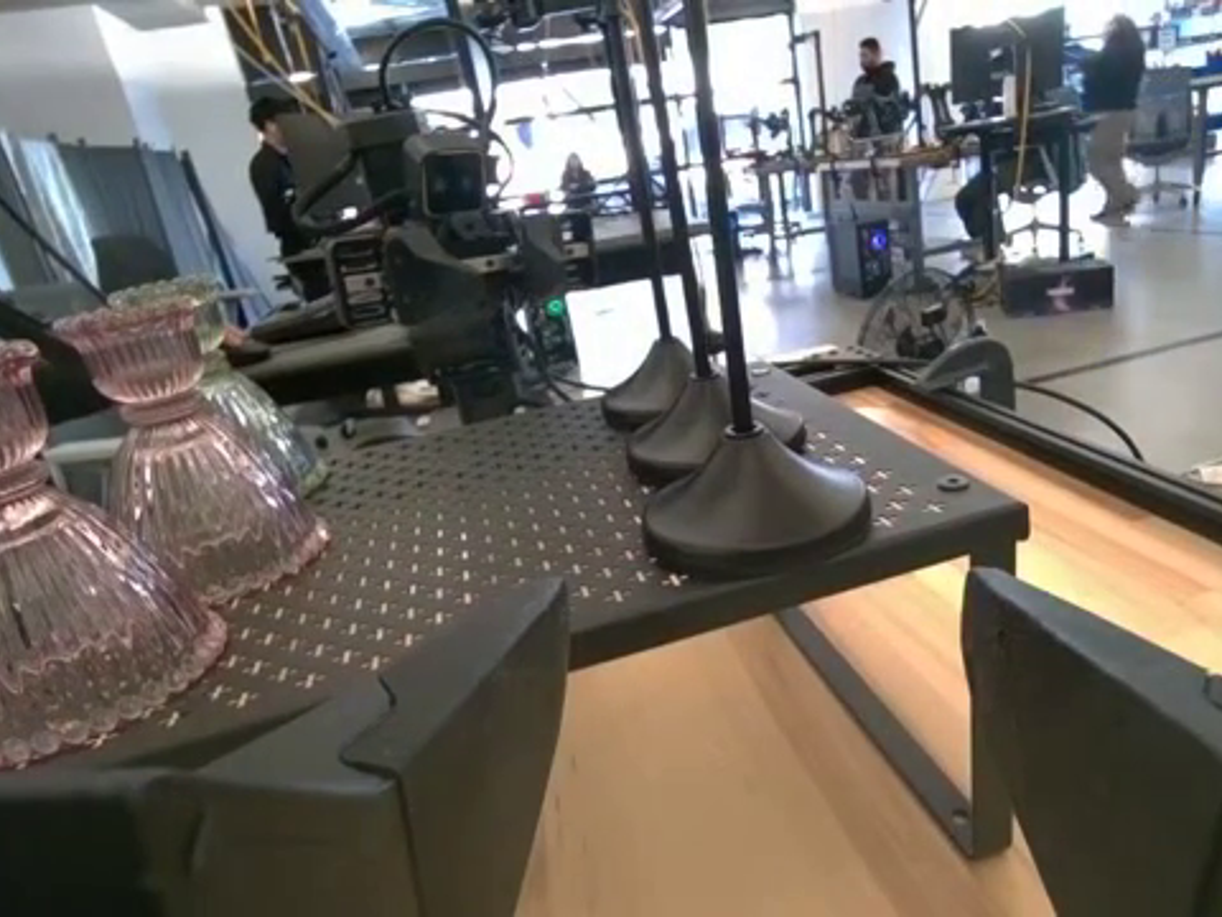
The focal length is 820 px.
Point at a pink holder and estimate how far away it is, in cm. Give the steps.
Location: (202, 497)
Edge pixels: (96, 312), (257, 587)
Size in the image = sqrt((257 - 96)**2 + (587 - 312)**2) = 319 px
Real size ~ 9.6 cm
Depth = focal length * real size / size in the image = 820 * 9.6 / 319 = 24.7 cm
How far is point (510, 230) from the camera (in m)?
0.571
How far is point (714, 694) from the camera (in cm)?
39.8
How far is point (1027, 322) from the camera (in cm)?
405.1
